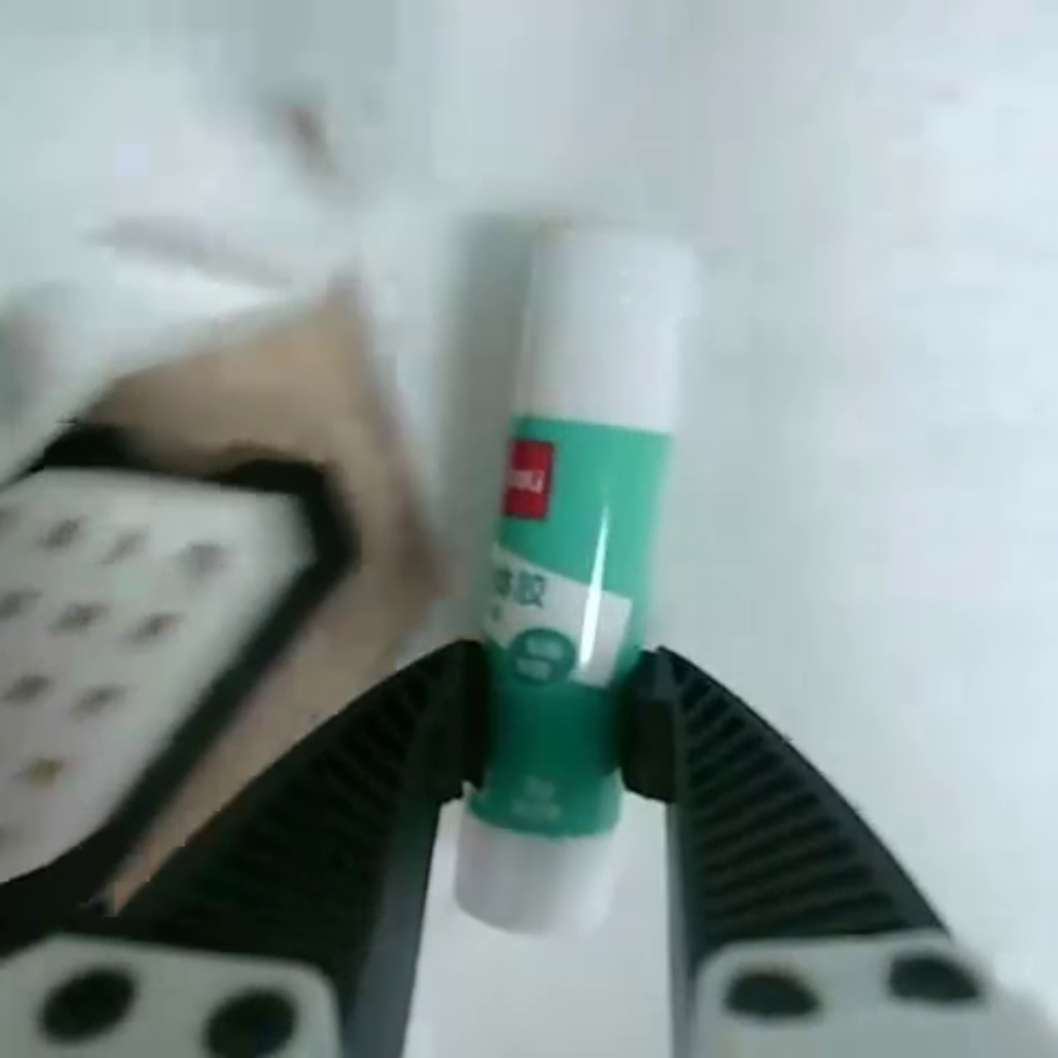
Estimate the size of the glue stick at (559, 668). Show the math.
Actual span: about 9.5 cm
Edges: (523, 930), (621, 229)
Span in the image = sqrt((621 - 523)^2 + (930 - 229)^2) = 708 px
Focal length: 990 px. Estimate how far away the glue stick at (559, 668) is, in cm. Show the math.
Depth = focal length * actual span / span in the image = 990 * 9.5 / 708 = 13.3 cm
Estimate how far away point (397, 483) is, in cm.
15.0
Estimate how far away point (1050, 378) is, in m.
0.142
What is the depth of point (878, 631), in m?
0.150
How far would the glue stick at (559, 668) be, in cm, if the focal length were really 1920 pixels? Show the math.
Depth = focal length * actual span / span in the image = 1920 * 9.5 / 708 = 25.8 cm
